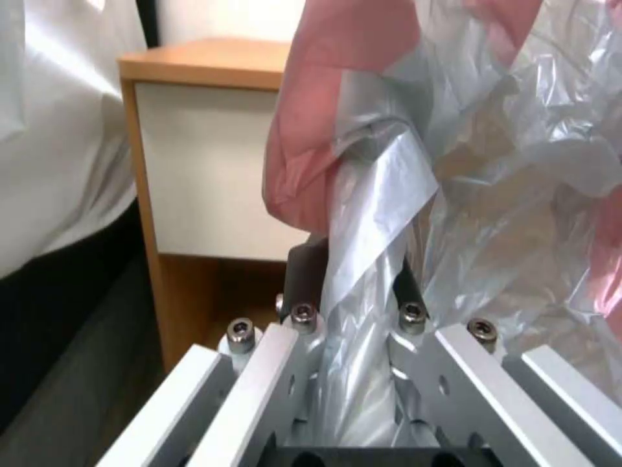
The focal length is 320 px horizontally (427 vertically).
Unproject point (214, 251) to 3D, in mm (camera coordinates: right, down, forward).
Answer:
(-110, 16, 362)

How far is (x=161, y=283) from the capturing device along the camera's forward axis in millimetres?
389

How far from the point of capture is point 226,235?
35.3 cm

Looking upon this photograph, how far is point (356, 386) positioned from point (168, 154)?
0.29 metres

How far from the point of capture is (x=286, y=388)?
0.266 feet

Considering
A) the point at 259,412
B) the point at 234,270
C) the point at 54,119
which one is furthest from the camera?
the point at 234,270

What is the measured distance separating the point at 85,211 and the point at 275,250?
0.613ft

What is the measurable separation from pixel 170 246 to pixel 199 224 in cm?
4.5

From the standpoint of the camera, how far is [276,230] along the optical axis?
0.35 meters

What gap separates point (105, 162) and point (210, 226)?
4.61 inches

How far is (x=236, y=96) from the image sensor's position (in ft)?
0.95

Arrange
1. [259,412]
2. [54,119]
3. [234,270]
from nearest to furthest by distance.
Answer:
[259,412] < [54,119] < [234,270]

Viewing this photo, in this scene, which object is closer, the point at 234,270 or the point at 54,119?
the point at 54,119

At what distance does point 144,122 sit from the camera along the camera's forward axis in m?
0.31

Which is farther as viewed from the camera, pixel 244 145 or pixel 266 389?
pixel 244 145

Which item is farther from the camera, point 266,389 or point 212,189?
point 212,189

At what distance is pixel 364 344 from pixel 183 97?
266 mm

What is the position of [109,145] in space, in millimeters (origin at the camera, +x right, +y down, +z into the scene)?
(-215, -70, 337)

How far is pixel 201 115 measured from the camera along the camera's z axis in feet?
0.98

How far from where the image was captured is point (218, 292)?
654mm

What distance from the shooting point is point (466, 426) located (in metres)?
0.07

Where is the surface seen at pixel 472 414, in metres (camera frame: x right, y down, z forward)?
(0.037, 0.031, 0.072)
